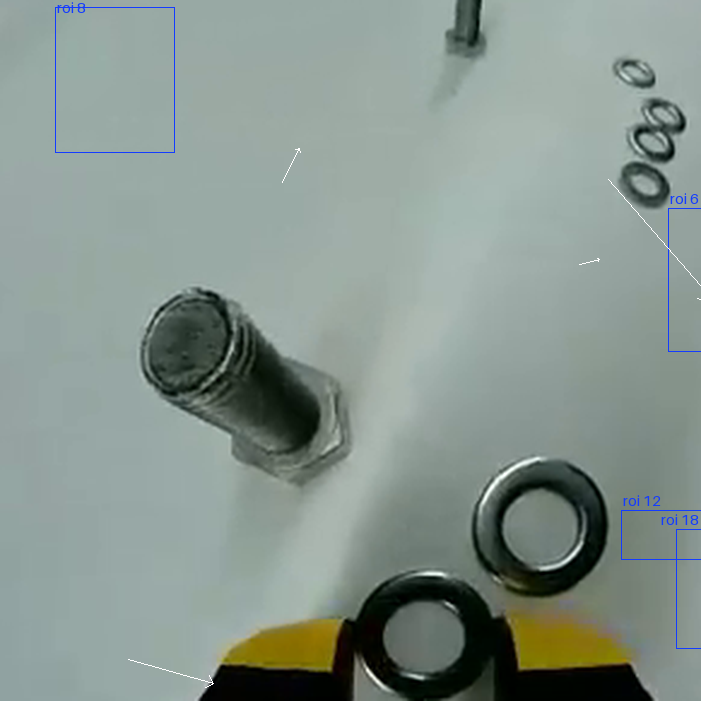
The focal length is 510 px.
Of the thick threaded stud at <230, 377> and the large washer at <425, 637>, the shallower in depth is the thick threaded stud.
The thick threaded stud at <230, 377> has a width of 0.018 m.
